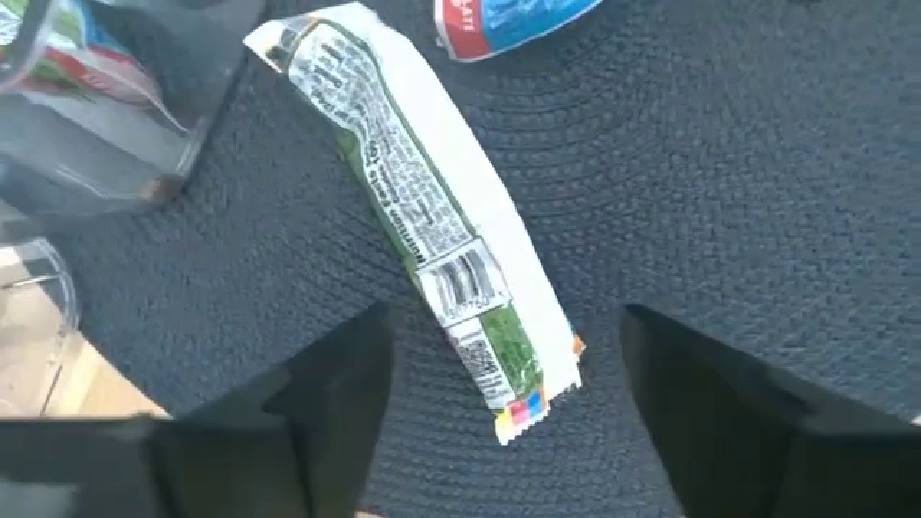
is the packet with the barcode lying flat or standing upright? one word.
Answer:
flat
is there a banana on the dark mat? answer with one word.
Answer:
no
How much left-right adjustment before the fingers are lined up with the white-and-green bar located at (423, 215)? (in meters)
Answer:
0.020 meters to the left to line up with the white-and-green bar located at (423, 215).
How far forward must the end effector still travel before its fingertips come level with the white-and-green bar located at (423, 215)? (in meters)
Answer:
Around 0.031 meters forward.
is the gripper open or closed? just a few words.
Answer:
it's open
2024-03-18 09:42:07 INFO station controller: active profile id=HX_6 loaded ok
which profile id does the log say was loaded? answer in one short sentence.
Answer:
the loaded profile id is HX_6.
